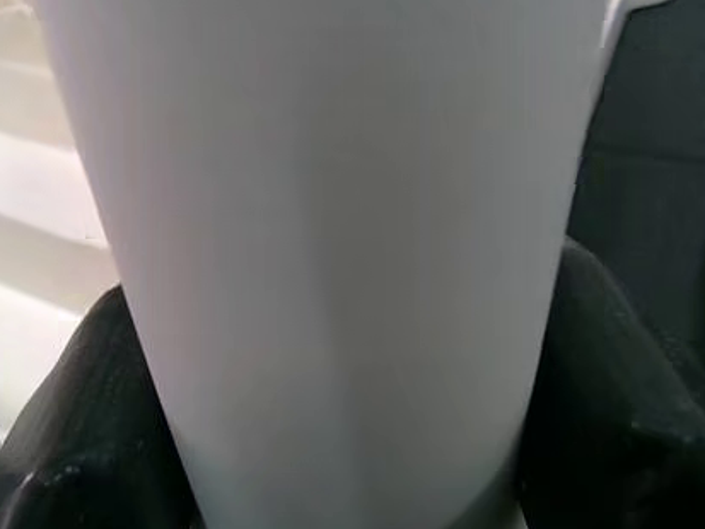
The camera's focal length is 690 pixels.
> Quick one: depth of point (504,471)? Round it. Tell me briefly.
The distance from the camera to point (504,471) is 0.07 metres.
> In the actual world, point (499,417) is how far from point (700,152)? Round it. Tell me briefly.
Going straight from point (499,417) to point (700,152) covers 0.25 metres.
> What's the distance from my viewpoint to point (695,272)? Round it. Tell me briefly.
Point (695,272) appears at a camera distance of 0.22 metres.
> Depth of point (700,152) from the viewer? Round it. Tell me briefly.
In this image, the depth of point (700,152) is roughly 0.27 metres.
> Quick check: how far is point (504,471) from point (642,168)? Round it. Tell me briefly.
The Euclidean distance from point (504,471) to point (642,168) measures 0.23 metres.
